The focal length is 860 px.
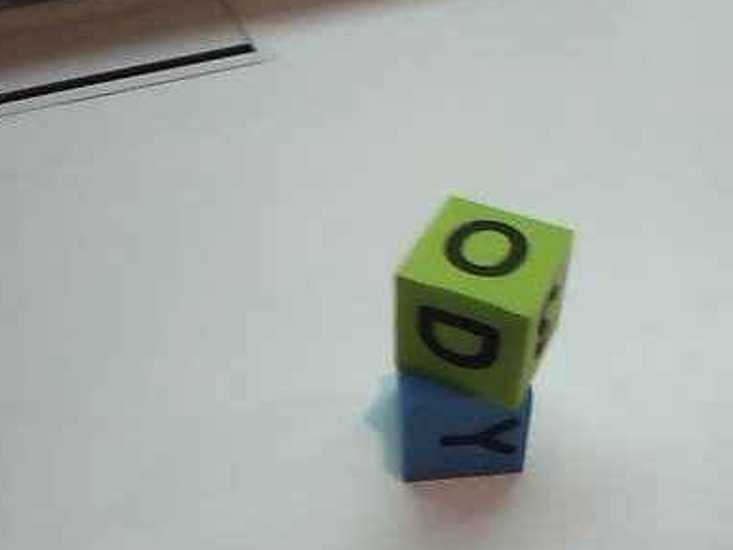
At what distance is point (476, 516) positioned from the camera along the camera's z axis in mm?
341

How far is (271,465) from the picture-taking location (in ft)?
1.195

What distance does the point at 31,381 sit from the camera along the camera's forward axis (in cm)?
40.6

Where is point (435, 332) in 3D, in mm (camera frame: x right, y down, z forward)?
(25, 20, 308)

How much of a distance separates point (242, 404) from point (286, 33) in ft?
1.128

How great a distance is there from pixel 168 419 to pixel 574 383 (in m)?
0.181

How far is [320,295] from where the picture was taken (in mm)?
437

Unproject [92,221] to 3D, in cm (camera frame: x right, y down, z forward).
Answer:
(-15.0, -2.9, 48.9)

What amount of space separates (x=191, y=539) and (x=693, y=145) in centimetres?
36.8

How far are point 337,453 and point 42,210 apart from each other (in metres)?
0.241

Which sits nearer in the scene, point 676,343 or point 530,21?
point 676,343

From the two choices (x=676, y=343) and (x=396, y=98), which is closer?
(x=676, y=343)

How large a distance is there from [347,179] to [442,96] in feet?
0.356

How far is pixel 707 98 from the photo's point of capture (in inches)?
21.82

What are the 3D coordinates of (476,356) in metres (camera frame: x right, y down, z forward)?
(0.039, 0.029, 0.306)

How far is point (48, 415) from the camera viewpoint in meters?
0.391

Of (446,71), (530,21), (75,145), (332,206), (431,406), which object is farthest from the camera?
(530,21)

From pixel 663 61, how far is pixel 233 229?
327 millimetres

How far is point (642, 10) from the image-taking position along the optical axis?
647 mm

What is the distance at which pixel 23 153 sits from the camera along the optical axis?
1.767 ft

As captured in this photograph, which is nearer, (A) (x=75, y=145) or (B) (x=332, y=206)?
(B) (x=332, y=206)

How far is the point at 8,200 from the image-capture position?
506 millimetres

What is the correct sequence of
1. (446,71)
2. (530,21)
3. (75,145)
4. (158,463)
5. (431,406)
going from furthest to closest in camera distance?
(530,21)
(446,71)
(75,145)
(158,463)
(431,406)
